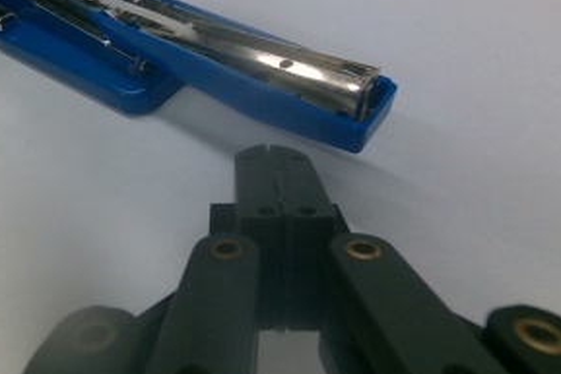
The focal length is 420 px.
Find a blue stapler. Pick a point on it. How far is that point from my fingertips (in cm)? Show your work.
Where the fingertips would meet: at (263, 178), depth ≈ 11.2 cm
Blue stapler: at (127, 43), depth ≈ 16.1 cm
Ahead = object depth - fingertip depth = 16.1 - 11.2 = 4.9 cm
Right of the fingertips ≈ -4.8 cm
Down from the fingertips ≈ -4.9 cm
Straight-line distance = sqrt(ahead^2 + right^2 + down^2) = sqrt(4.9^2 + (-4.8)^2 + (-4.9)^2) = 8.4 cm
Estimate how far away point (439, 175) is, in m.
0.15
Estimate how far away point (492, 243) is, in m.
0.13
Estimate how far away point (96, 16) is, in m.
0.16
